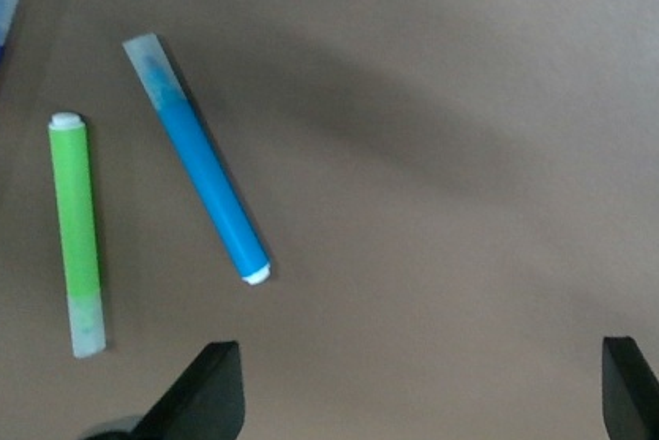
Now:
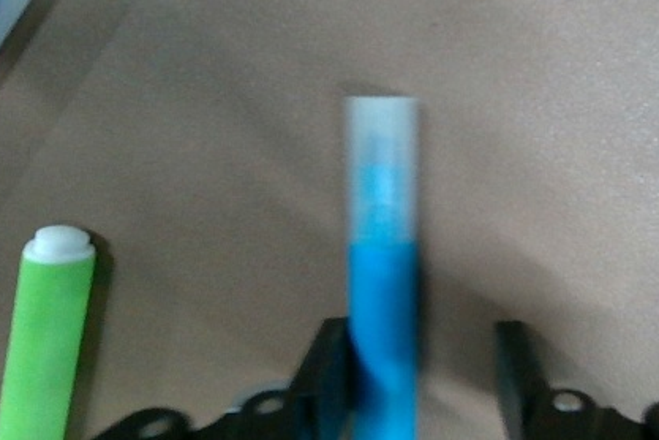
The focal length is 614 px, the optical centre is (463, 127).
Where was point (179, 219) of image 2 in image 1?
[122, 100]
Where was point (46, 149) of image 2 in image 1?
[47, 76]
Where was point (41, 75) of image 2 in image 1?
[34, 37]
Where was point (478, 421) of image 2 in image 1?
[292, 180]
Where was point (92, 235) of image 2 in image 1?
[81, 116]
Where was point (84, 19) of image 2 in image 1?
[48, 5]
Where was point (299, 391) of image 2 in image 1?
on the gripper
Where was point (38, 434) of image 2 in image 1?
[79, 215]
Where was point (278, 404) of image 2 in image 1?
on the gripper
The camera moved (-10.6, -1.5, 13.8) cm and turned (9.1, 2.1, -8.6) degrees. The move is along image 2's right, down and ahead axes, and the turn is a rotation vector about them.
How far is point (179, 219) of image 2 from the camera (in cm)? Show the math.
Same point in image 1: (122, 100)
Lens distortion: small
With the camera's turn undone = (122, 100) rotated by (-9.1, -2.1, 8.6) degrees = (93, 144)
Disparity in x = 93 - 179 = -86 px
Pixels from centre = 93 - 463 = -370 px
Depth = (focal length · move right - pixels from centre · move ahead) / disparity = (614 · (-10.6) - (-370) · 13.8) / (-86) = (-6508.4 - (-5106)) / (-86) = -1402.4 / (-86) = 16.3 cm
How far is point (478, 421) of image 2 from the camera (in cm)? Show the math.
Same point in image 1: (292, 180)
Lens distortion: small
With the camera's turn undone = (292, 180) rotated by (-9.1, -2.1, 8.6) degrees = (249, 252)
Disparity in x = 249 - 478 = -229 px
Pixels from centre = 249 - 463 = -214 px
Depth = (focal length · move right - pixels from centre · move ahead) / disparity = (614 · (-10.6) - (-214) · 13.8) / (-229) = (-6508.4 - (-2953.2)) / (-229) = -3555.2 / (-229) = 15.5 cm
